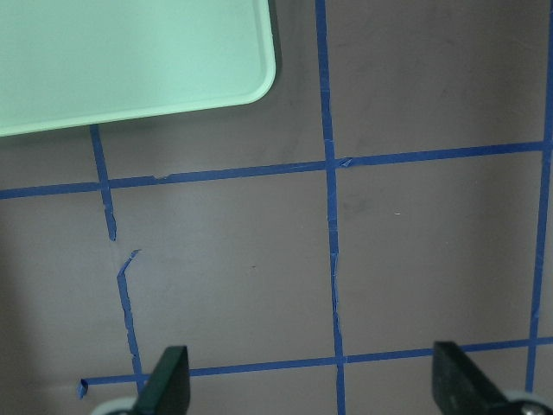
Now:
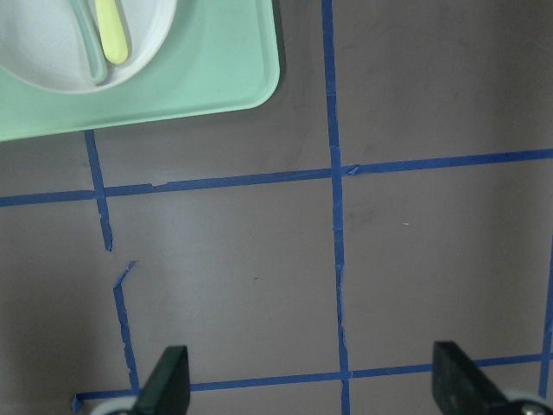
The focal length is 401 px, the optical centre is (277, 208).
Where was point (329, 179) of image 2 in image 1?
[323, 171]
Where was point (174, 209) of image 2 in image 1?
[176, 200]
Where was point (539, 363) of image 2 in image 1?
[526, 348]
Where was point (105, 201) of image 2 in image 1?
[110, 192]
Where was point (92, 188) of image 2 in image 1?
[96, 180]
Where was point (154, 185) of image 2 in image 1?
[156, 177]
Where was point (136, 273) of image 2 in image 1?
[139, 262]
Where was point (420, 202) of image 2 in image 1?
[410, 193]
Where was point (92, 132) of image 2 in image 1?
[97, 126]
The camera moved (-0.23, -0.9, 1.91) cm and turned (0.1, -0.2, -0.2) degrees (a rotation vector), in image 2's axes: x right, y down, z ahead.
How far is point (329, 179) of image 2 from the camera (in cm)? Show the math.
In image 1: (323, 171)
Lens distortion: small
With the camera's turn undone = (323, 171) rotated by (-0.1, 0.2, 0.2) degrees = (325, 172)
Disparity in y = 172 - 179 = -7 px, too small to triangulate
Depth ~ 41.2 cm
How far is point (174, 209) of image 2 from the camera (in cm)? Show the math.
In image 1: (176, 200)
Lens distortion: small
With the camera's turn undone = (176, 200) rotated by (-0.1, 0.2, 0.2) degrees = (178, 200)
Disparity in y = 200 - 209 = -9 px, too small to triangulate
Depth ~ 41.6 cm
